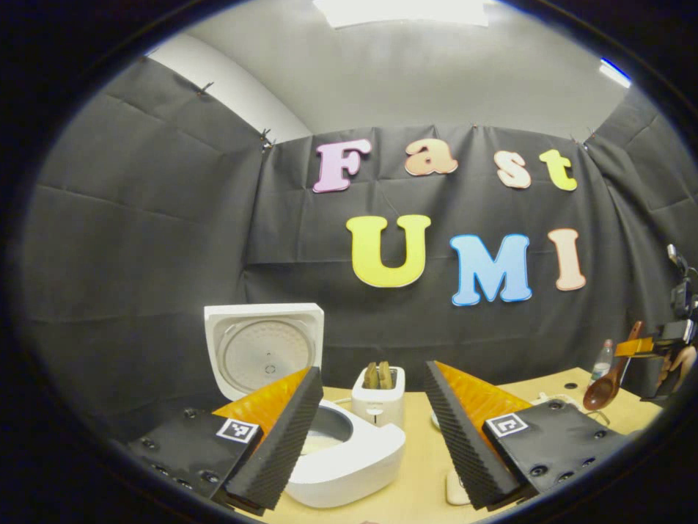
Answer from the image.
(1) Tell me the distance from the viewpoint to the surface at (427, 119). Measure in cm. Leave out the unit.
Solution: 221.5
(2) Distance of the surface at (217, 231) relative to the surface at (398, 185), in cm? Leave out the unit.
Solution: 88.9
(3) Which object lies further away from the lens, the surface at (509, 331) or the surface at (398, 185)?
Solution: surface at (398, 185)
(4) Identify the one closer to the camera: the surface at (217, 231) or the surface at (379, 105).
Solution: surface at (217, 231)
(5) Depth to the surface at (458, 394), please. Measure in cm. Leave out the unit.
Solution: 9.5
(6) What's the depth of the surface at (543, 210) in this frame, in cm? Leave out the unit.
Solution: 76.9
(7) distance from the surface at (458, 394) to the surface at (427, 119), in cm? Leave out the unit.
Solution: 305.8
